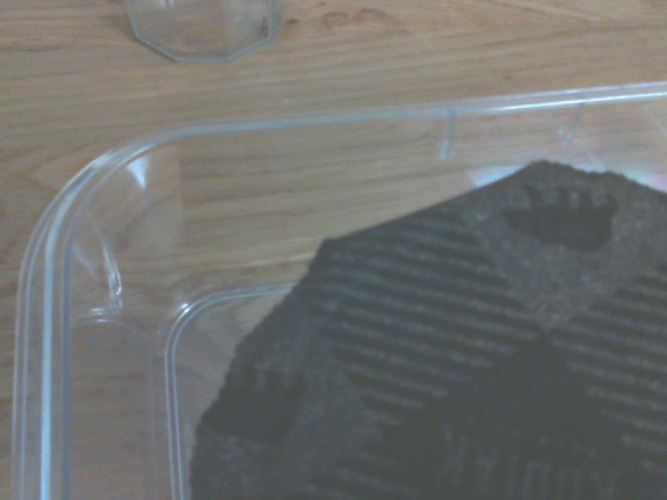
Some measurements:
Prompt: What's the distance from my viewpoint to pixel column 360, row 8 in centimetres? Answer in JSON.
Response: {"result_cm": 31.7}

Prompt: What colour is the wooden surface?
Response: The wooden surface is light brown.

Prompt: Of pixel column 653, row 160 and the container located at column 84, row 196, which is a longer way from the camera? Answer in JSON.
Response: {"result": "pixel column 653, row 160"}

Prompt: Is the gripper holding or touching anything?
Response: No gripper can be seen in the photo, so nothing is shown being held or touched by it.

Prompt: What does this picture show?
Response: A dark, patterned piece of fabric lies in a clear plastic container on a wooden surface, with part of a clear glass-like object near the top edge.

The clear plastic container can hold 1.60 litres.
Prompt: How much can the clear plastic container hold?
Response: The clear plastic container can hold 1.60 litres.

